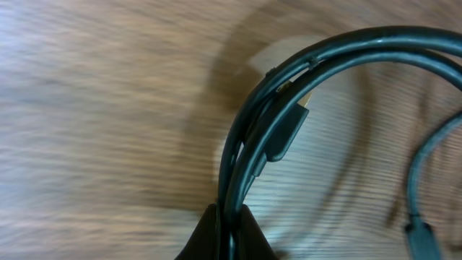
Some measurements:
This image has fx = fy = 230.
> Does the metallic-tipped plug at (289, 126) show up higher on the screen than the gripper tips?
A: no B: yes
B
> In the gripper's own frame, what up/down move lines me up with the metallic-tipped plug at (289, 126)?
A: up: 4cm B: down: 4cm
A
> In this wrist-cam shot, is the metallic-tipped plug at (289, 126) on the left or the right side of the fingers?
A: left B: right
B
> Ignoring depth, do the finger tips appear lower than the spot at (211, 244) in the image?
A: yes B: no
B
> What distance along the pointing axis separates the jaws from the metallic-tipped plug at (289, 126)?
1cm
